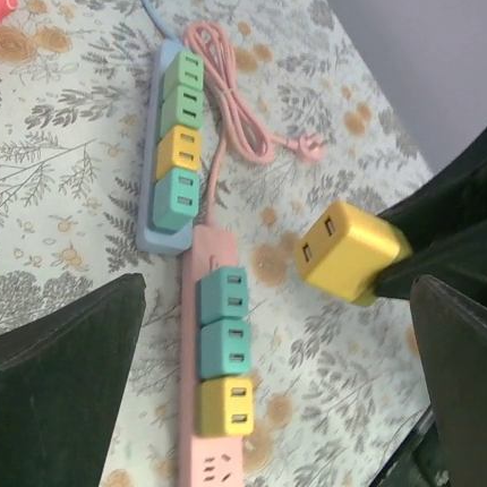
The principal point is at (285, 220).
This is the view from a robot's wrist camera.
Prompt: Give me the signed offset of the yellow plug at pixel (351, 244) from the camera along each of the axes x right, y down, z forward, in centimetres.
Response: (3.0, 1.1, 21.9)

